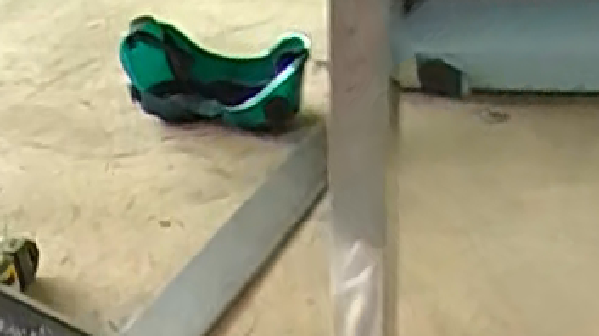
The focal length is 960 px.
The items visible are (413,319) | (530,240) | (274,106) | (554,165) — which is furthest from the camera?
(274,106)

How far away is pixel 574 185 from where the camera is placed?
0.733 meters

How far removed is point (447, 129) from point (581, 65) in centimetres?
14.3

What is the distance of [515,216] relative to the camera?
0.704 metres

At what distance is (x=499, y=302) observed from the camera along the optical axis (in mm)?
624

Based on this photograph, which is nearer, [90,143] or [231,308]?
[231,308]

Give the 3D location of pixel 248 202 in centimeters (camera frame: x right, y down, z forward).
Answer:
(-3.9, 2.6, 73.2)

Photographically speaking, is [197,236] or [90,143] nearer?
[197,236]

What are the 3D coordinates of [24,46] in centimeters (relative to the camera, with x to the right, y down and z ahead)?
(-31.2, -13.8, 107.4)

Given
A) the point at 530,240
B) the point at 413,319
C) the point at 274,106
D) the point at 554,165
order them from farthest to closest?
the point at 274,106 → the point at 554,165 → the point at 530,240 → the point at 413,319

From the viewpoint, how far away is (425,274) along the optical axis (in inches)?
25.33

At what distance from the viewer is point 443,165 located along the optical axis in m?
0.755

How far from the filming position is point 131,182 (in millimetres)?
791

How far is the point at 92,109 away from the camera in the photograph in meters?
0.909

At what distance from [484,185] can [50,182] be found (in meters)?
0.351

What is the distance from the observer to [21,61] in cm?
103.7

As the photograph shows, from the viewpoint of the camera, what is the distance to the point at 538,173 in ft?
2.455

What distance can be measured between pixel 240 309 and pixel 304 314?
0.152ft

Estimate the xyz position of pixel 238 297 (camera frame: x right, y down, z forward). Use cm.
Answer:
(-4.1, 8.8, 64.8)

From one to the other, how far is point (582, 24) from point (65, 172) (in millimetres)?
492

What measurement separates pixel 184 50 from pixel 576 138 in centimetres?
34.8

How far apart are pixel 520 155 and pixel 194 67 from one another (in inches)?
11.87

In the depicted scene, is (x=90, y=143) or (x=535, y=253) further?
(x=90, y=143)
